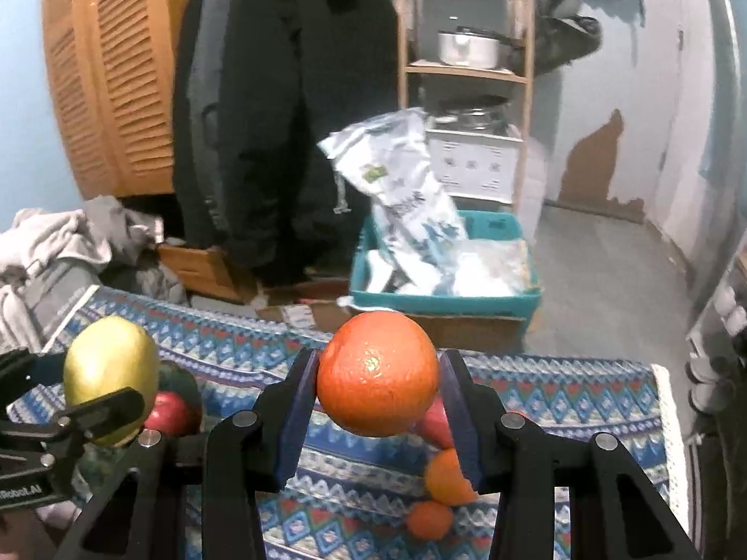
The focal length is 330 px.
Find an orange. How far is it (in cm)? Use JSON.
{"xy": [379, 368], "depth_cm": 10.1}
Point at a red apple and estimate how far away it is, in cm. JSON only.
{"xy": [172, 415], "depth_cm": 32.4}
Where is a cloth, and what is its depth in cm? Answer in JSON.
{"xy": [311, 44], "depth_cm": 49.6}
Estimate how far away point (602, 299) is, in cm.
99.4
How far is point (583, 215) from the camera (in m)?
1.433
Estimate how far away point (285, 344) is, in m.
0.437
